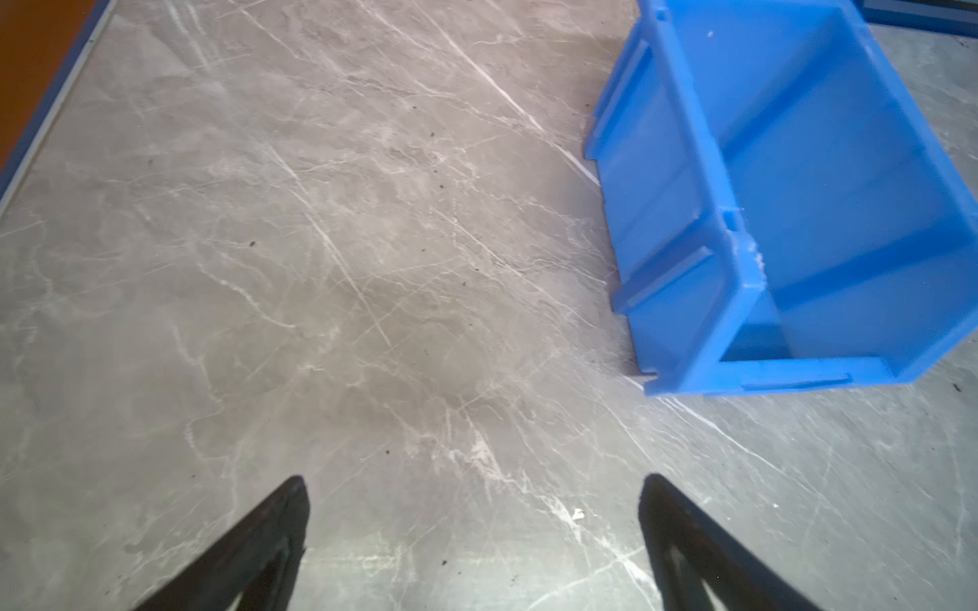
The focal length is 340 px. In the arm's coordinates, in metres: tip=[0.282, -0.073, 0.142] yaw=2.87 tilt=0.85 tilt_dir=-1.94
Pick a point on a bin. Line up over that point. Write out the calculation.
Bin: at (792, 209)
Going straight down, the gripper lands at: (454, 470)
Error right in the image ≈ 0.252 m
Error up in the image ≈ 0.168 m
Image right, in the arm's axes = (cos(yaw), sin(yaw)) = (cos(2.87), sin(2.87)) = (-0.963, 0.268)
Image up, in the arm's axes = (-sin(yaw), cos(yaw)) = (-0.268, -0.963)
Move = error right * image right + error up * image up = 0.252 * (-0.963, 0.268) + 0.168 * (-0.268, -0.963) = (-0.288, -0.094) m
Goal = tip + move = (0.282, -0.073) + (-0.288, -0.094) = (-0.006, -0.167) m
Length of the move = sqrt((-0.288)^2 + (-0.094)^2) = 0.303 m
Already lined up (within 0.02 m)? 0.303 >= 0.02, so no
